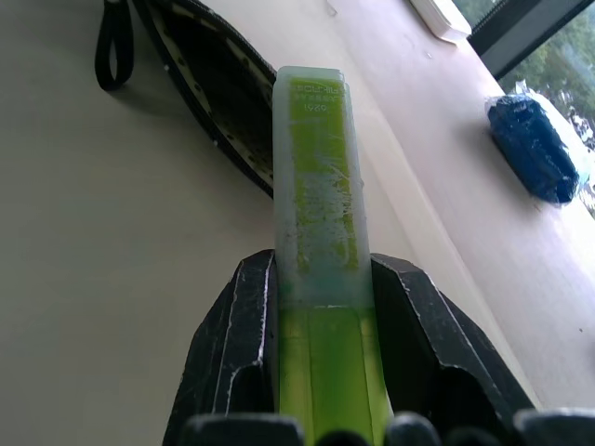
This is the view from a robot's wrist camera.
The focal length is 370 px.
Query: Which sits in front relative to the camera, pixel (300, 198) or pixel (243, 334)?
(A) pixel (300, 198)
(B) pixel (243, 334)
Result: (B)
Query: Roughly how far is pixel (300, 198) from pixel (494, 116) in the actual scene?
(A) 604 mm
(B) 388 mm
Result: (B)
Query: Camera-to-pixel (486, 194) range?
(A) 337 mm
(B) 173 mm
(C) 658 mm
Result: (A)
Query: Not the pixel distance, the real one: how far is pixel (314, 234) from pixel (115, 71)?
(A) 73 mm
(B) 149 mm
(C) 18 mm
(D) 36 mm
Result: (B)
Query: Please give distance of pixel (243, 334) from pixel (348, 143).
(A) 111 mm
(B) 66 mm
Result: (B)
